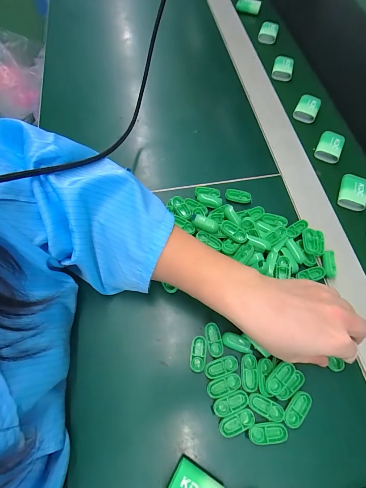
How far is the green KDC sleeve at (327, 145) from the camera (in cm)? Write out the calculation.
Opposite edges: (335, 132), (324, 161)
Actual span: about 4.8 cm
Apparent span = sqrt((335 - 324)^2 + (161 - 132)^2) = 31 px
Focal length: about 270 px
Distance = focal length * actual span / apparent span = 270 * 4.8 / 31 = 41.8 cm
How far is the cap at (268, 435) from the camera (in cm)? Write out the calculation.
Opposite edges: (248, 435), (287, 431)
Actual span: about 3.6 cm
Apparent span = sqrt((287 - 248)^2 + (435 - 431)^2) = 39 px
Distance = focal length * actual span / apparent span = 270 * 3.6 / 39 = 24.9 cm
